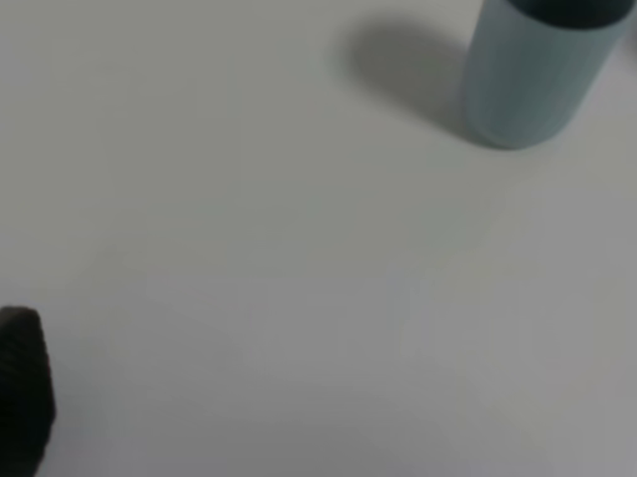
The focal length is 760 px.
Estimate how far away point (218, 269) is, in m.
0.333
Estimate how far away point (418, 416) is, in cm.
29.5
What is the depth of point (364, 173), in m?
0.372
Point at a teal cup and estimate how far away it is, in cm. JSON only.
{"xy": [546, 37], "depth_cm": 32.0}
